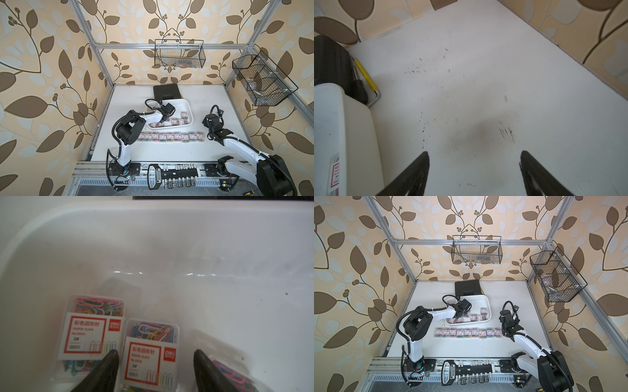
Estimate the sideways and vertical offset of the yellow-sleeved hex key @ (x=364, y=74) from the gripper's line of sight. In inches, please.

10.8 in to the left, 0.4 in up

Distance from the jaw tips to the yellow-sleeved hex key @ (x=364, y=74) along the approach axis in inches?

8.0 in

